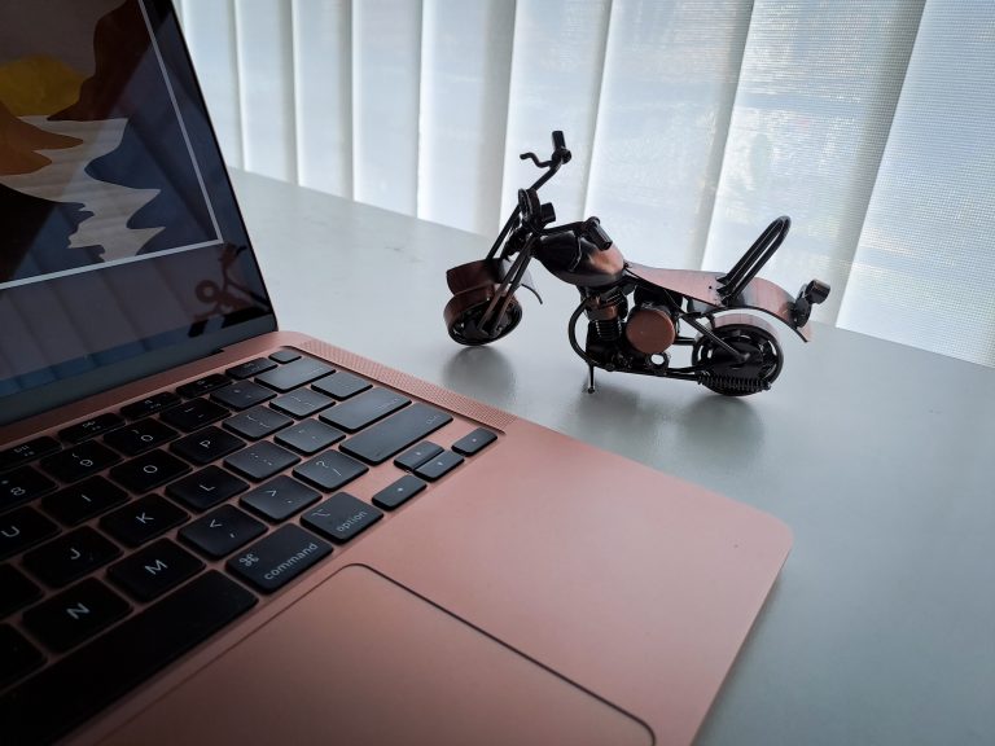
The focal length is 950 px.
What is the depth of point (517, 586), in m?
0.233
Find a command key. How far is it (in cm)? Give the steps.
Position in the image: (279, 557)
Opposite edges: (232, 573), (325, 542)
Size in the image = √((325 − 232)² + (573 − 542)²) = 98 px
Actual size ≈ 2.4 cm
Depth = focal length × actual size ÷ size in the image = 950 × 2.4 ÷ 98 = 23.3 cm
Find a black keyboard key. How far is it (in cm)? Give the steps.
Position in the image: (395, 433)
Opposite edges: (346, 452), (445, 412)
Size in the image = √((445 − 346)² + (452 − 412)²) = 107 px
Actual size ≈ 3.1 cm
Depth = focal length × actual size ÷ size in the image = 950 × 3.1 ÷ 107 = 27.5 cm
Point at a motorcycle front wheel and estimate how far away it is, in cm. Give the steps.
Position in the image: (473, 314)
Opposite edges: (443, 317), (521, 315)
Size in the image = √((521 − 443)² + (317 − 315)²) = 78 px
Actual size ≈ 3.0 cm
Depth = focal length × actual size ÷ size in the image = 950 × 3.0 ÷ 78 = 36.5 cm
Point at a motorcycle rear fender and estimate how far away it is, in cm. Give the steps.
Position in the image: (711, 297)
Opposite edges: (626, 267), (810, 325)
Size in the image = √((810 − 626)² + (325 − 267)²) = 193 px
Actual size ≈ 6.8 cm
Depth = focal length × actual size ÷ size in the image = 950 × 6.8 ÷ 193 = 33.5 cm
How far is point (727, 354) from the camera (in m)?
0.339
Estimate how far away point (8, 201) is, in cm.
27.6
